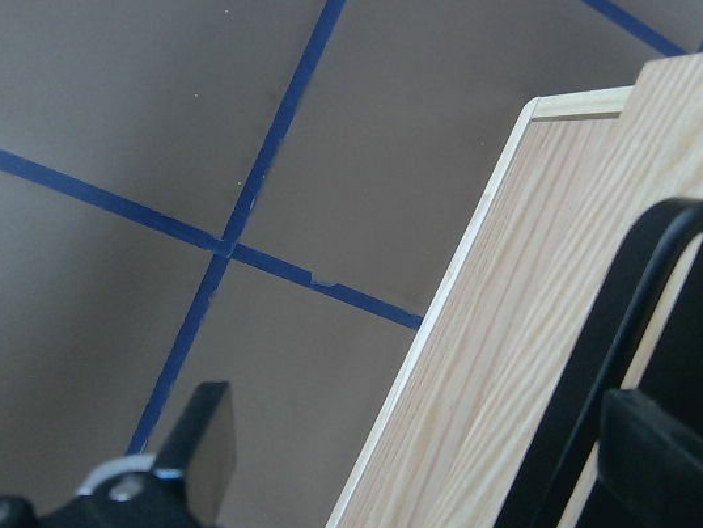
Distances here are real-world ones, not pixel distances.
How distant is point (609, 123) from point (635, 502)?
21.3cm

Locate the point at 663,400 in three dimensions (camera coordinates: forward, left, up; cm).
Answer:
(14.6, -7.5, -3.3)

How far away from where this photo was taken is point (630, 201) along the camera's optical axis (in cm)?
22.9

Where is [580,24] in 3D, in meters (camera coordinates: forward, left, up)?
(0.377, -0.144, 0.151)

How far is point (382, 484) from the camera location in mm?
360

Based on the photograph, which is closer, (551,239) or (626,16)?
(551,239)

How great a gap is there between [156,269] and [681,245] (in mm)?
285

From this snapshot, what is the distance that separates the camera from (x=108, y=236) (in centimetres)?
34.1

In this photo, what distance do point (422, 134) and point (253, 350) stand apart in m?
0.166

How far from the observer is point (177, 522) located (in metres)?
0.090

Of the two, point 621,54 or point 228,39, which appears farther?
point 621,54

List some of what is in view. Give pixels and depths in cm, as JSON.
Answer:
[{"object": "bar", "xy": [640, 308], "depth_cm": 13.0}]

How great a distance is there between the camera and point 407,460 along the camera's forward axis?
0.345 m

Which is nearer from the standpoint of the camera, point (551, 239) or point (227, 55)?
point (551, 239)

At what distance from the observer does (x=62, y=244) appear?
0.336 metres

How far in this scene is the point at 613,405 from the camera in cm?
13.3

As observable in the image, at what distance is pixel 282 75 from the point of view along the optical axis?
34.3 centimetres

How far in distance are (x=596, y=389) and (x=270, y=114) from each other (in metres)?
0.260
